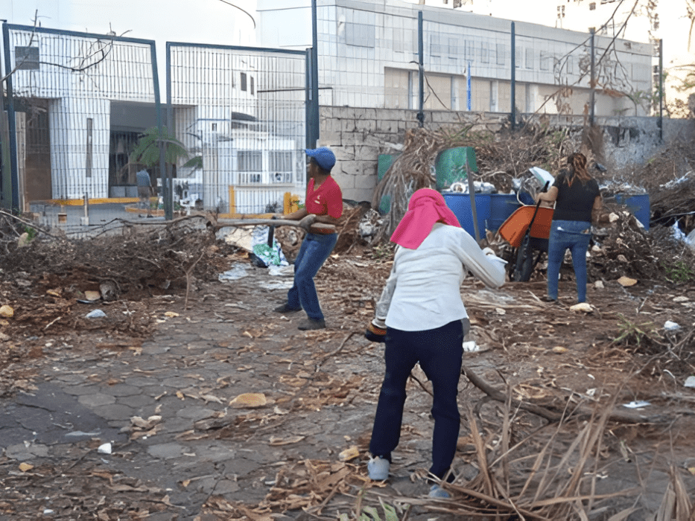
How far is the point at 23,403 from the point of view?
5.16 metres

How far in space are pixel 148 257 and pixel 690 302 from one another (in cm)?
615

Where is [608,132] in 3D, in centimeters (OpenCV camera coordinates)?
(537, -264, 1636)

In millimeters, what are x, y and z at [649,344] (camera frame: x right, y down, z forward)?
(2414, 669, 6347)

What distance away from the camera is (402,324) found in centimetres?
376

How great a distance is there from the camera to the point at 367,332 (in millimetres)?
4122

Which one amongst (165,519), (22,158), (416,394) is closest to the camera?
(165,519)

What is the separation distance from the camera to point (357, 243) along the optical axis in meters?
12.8

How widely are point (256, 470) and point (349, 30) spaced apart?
56.0ft

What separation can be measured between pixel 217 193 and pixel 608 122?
8.61m

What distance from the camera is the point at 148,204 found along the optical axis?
1189 centimetres

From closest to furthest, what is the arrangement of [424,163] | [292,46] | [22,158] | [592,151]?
[22,158]
[424,163]
[592,151]
[292,46]

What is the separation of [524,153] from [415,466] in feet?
31.8

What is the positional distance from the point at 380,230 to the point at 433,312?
909 cm

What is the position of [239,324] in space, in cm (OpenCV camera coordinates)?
(-105, 63, 773)

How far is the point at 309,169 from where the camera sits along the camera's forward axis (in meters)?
7.62

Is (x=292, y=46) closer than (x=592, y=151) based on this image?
No

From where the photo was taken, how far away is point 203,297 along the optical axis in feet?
29.4

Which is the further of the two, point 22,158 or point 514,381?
point 22,158

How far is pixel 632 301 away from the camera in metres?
8.98

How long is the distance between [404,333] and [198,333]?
13.0 feet

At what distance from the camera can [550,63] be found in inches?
1071

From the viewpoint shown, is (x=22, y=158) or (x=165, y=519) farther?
(x=22, y=158)
